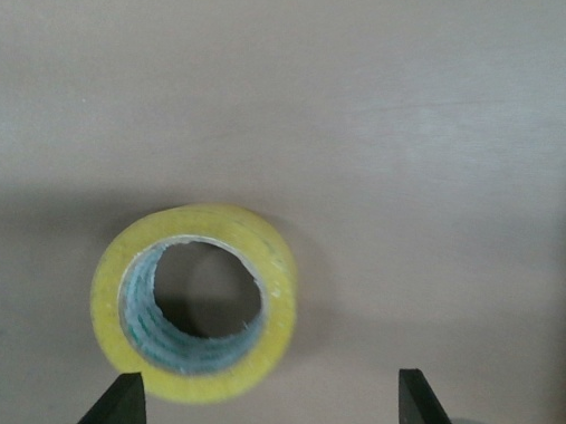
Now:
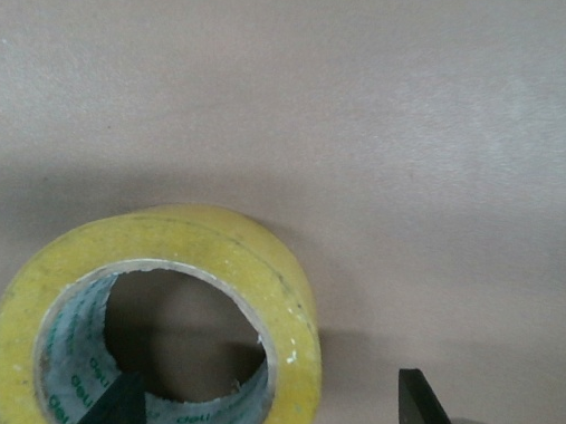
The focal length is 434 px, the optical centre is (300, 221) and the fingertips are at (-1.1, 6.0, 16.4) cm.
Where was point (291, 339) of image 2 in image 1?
[275, 281]
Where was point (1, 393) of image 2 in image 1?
[99, 322]
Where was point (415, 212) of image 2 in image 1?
[362, 202]
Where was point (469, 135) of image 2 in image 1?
[395, 148]
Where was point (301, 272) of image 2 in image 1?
[285, 244]
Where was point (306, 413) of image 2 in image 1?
[286, 328]
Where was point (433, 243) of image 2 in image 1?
[375, 223]
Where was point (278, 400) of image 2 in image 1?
[268, 320]
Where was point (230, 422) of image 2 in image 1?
[240, 342]
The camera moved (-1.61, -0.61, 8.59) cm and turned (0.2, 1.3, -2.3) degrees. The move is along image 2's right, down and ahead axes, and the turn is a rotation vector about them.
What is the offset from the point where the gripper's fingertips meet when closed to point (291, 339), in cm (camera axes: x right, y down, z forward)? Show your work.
Same point in image 1: (275, 281)
Lens distortion: small
With the camera's turn undone = (275, 281) rotated by (-0.2, -1.3, 2.3) degrees = (263, 281)
Parallax in y = 281 − 339 = -58 px
Pixels from centre = 281 − 221 = 60 px
Depth = (focal length × move down − pixels from centre × move ahead) ÷ parallax = (434 × (-0.61) − 60 × 8.59) ÷ (-58) = (-264.74 − 515.4) ÷ (-58) = -780.14 ÷ (-58) = 13.5 cm
Right of the camera = (x − centre x) × depth ÷ focal length = (291 − 300) × 13.5 ÷ 434 = -0.3 cm
Down from the camera = (y − centre y) × depth ÷ focal length = (339 − 221) × 13.5 ÷ 434 = 3.7 cm
Offset = (right, down, depth) − fingertips = (-0.3, 3.7, 13.5) − (-1.1, 6.0, 16.4) = (0.8, -2.3, -2.9) cm
If I closed now, would that point be between the fingertips? no
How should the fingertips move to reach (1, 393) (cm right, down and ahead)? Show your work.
Same point in image 1: (99, 322)
Lens distortion: small
With the camera's turn undone = (99, 322) rotated by (-0.2, -1.3, 2.3) degrees = (83, 316)
Parallax in x = 83 − 1 = 82 px
Pixels from centre = 83 − 300 = -217 px
Depth = (focal length × move right − pixels from centre × move ahead) ÷ parallax = (434 × (-1.61) − (-217) × 8.59) ÷ 82 = (-698.74 − (-1864.03)) ÷ 82 = 1165.29 ÷ 82 = 14.2 cm
Right of the camera ≈ -10.0 cm
Down from the camera ≈ 5.7 cm
Offset = (right, down, depth) − fingertips = (-10.0, 5.7, 14.2) − (-1.1, 6.0, 16.4) = (-8.9, -0.3, -2.2) cm
If I closed now, would that point be between the fingertips? no
